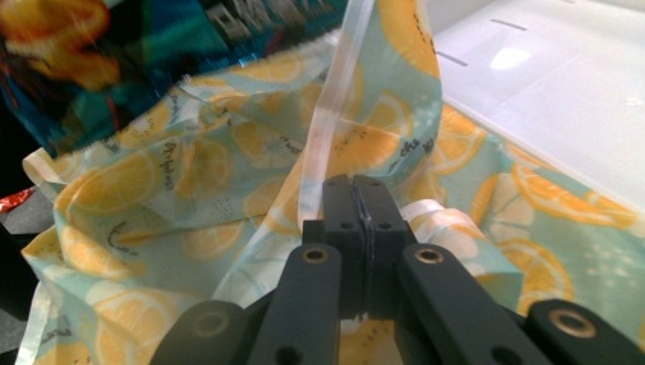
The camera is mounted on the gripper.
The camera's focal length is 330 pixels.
Question: How far does the camera sit from point (231,262)? Report lengths in millimeters.
Answer: 193

Question: Tell me the distance between the camera and the cloth bag @ (189,189). Report lengths in millimeters.
Answer: 213

Question: depth of point (548,66) relative to point (584,175), how much more
Report lengths in millimeters.
Answer: 60

Question: Tell me the distance between the camera and point (215,230). Report lengths in millimeters.
Answer: 212

Question: how far past point (533,169) is point (610,34), depth-wise
Report lengths in millimeters.
Answer: 64

Question: point (416,256) further than 30 millimeters from cam
True or false?
Answer: true

Question: Roughly how far is point (584,175) from the cloth bag @ (189,189) in the actual scene? Report lengths in millimeters.
Answer: 228

